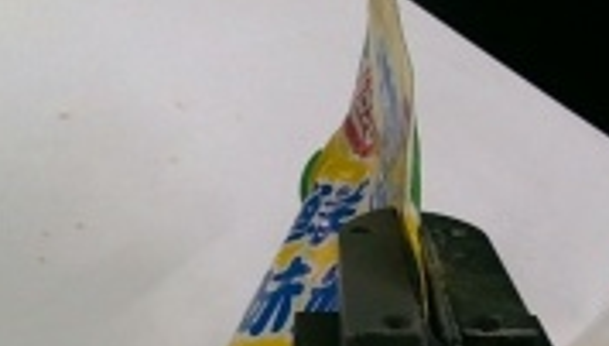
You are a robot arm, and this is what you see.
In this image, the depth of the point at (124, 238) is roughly 0.266 m.
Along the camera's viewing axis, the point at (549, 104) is 0.503 m out.
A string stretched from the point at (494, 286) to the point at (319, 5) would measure 0.397 m.
